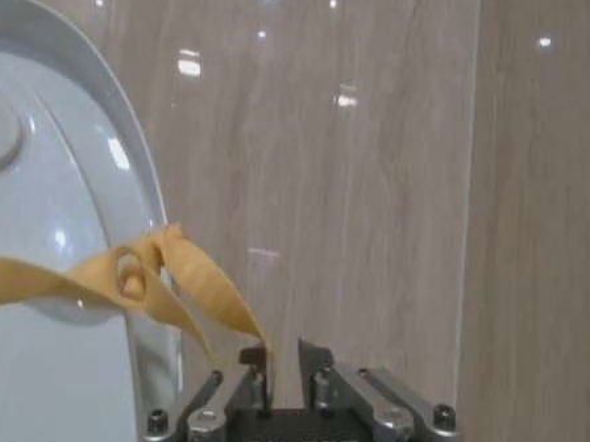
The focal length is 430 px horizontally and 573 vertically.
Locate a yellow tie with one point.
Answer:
[108, 280]

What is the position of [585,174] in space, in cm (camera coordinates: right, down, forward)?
(26.1, -3.1, 39.5)

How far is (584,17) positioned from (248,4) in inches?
14.62

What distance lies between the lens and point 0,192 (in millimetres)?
212

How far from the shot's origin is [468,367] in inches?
20.45

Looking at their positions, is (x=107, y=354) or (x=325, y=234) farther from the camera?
(x=325, y=234)

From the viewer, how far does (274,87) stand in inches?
21.57

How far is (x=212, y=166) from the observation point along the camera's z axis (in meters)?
0.521

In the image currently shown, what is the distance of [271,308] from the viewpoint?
50.4cm

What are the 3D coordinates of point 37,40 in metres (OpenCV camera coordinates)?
(-0.187, -0.099, 0.298)

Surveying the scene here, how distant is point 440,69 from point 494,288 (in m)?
0.230

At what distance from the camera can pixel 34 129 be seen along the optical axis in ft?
0.740

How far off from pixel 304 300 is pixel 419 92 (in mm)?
259

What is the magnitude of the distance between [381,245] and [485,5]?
0.301m

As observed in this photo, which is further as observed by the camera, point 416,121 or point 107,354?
point 416,121

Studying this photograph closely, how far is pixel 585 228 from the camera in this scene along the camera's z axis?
38.6 cm

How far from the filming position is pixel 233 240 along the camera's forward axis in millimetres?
510

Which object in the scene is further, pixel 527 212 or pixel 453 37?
pixel 453 37
